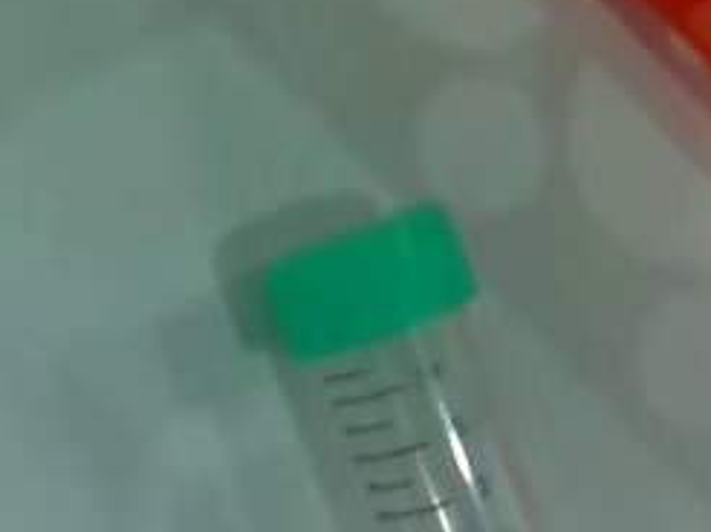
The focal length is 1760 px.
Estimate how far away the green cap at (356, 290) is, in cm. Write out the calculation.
Real size ~ 2.2 cm
Edges: (272, 322), (464, 251)
Size in pixels = sqrt((464 - 272)**2 + (322 - 251)**2) = 205 px
Depth = focal length * real size / size in pixels = 1760 * 2.2 / 205 = 18.9 cm
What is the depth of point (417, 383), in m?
0.188
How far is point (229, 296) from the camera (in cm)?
19.3
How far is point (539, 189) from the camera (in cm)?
21.0
